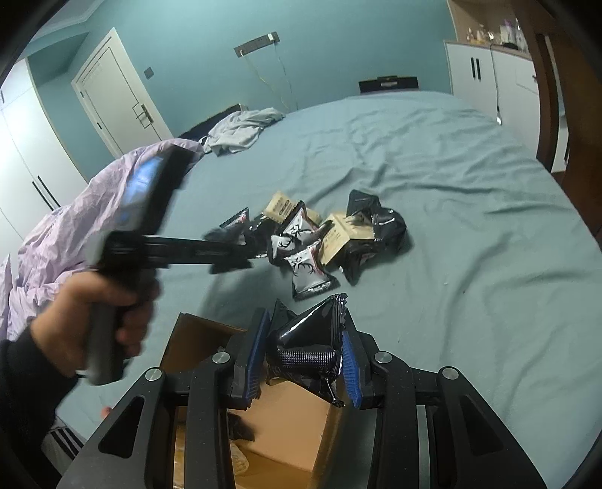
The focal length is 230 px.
direct distance pixel 306,238–the teal bed at 470,210: 240 mm.
more remote of the cardboard box at 286,432 and pixel 293,119: Pixel 293,119.
camera-to-pixel 437,230 distance: 266 mm.
camera depth of the teal bed at 470,210: 262 mm.
